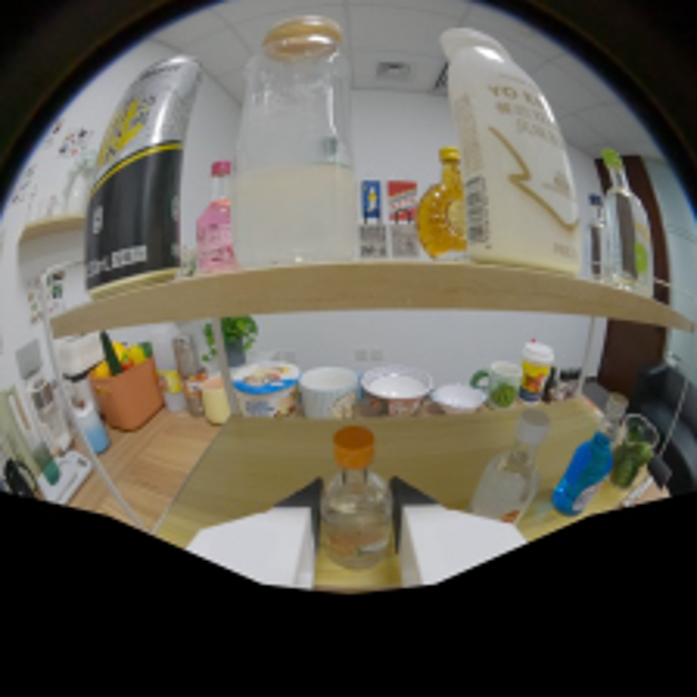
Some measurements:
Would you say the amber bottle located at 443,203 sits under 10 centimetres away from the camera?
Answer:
no
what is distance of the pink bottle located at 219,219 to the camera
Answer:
17.3 centimetres
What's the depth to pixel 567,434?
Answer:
22.0 centimetres
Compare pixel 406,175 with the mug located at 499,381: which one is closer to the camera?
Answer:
the mug located at 499,381
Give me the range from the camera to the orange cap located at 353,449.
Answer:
10.7 centimetres
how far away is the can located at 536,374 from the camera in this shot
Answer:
52.7 centimetres
